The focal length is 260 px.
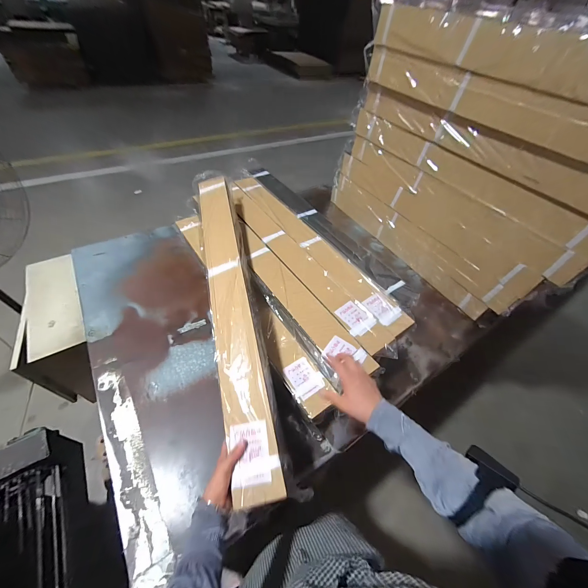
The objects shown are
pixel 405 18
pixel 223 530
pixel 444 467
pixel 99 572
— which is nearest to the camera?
pixel 444 467

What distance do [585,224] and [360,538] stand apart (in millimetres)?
970

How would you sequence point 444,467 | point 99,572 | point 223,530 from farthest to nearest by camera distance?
point 99,572
point 223,530
point 444,467

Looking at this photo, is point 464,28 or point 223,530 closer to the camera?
point 223,530

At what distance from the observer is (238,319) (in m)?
0.667

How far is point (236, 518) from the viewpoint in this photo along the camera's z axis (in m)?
0.589

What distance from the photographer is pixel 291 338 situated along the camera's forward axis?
0.816 m

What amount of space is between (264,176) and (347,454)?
4.903 ft

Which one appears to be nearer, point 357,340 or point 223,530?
point 223,530

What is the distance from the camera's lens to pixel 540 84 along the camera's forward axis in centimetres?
66.0

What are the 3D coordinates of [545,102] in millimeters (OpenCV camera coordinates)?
(660, -503, 676)

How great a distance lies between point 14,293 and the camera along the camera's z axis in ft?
4.349

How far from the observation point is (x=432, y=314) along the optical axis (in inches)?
42.45

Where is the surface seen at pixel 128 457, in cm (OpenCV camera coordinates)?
(-43.1, 42.7, 67.1)

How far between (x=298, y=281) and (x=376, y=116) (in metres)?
0.832

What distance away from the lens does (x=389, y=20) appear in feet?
2.893

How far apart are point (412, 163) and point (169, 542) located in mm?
1413

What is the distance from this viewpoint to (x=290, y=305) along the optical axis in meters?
0.783

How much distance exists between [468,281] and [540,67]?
64.3 cm

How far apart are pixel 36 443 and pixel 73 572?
0.334 meters

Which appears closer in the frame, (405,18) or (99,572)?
(99,572)

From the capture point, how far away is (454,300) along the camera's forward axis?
3.588 feet

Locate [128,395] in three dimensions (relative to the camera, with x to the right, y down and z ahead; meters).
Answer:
(-0.495, 0.305, 0.772)
